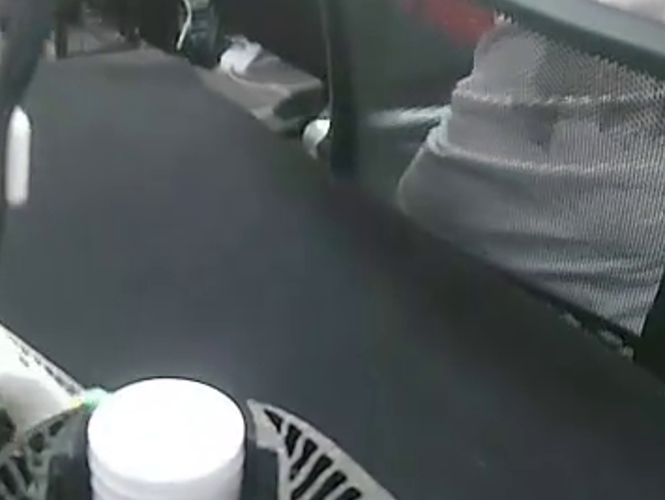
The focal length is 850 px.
- In terms of distance to the camera, which is greater: the spot at pixel column 643, row 414 or the spot at pixel column 317, row 484?
- the spot at pixel column 643, row 414
- Less than 40 cm between the lens and the spot at pixel column 561, row 2? Write 1 for yes and 0 for no.
- 0
- Please verify whether the lens is less than 80 cm from the spot at pixel column 118, row 360. Write 1 for yes and 0 for no.
- 1
- How much distance separates the camera from the spot at pixel column 338, row 399?
- 45 cm
- i need the depth for the spot at pixel column 135, row 467
- 11 cm
